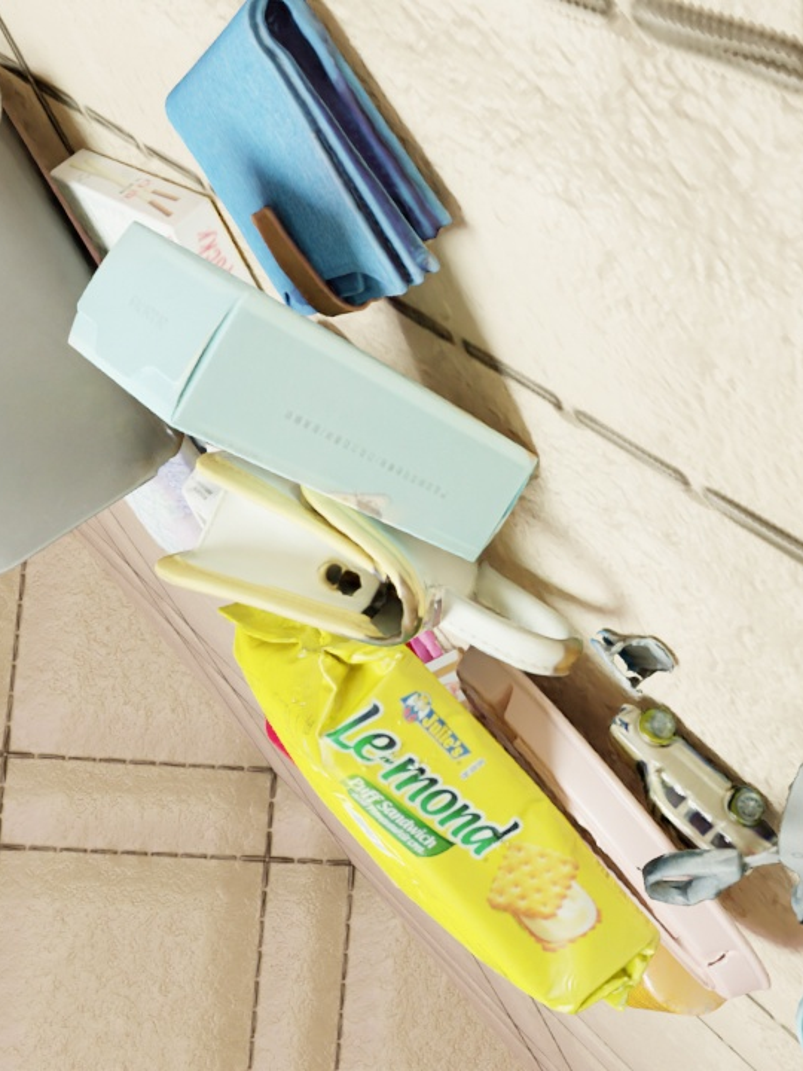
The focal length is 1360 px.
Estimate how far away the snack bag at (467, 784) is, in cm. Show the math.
Opposite edges: (247, 606), (620, 1007)
Real span ≈ 27.1 cm
Span in the image = √((620 − 247)² + (1007 − 606)²) = 548 px
Distance from the camera = focal length × real span ÷ span in the image = 1360 × 27.1 ÷ 548 = 67.3 cm
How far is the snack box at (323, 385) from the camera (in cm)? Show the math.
Opposite edges: (87, 285), (503, 524)
Real span ≈ 17.6 cm
Span in the image = √((503 − 87)² + (524 − 285)²) = 480 px
Distance from the camera = focal length × real span ÷ span in the image = 1360 × 17.6 ÷ 480 = 49.9 cm
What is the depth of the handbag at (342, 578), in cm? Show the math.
Opposite edges: (189, 503), (582, 654)
Real span ≈ 18.7 cm
Span in the image = √((582 − 189)² + (654 − 503)²) = 421 px
Distance from the camera = focal length × real span ÷ span in the image = 1360 × 18.7 ÷ 421 = 60.4 cm
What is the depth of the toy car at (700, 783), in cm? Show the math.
Opposite edges: (615, 715), (765, 851)
Real span ≈ 9.1 cm
Span in the image = √((765 − 615)² + (851 − 715)²) = 202 px
Distance from the camera = focal length × real span ÷ span in the image = 1360 × 9.1 ÷ 202 = 61.3 cm
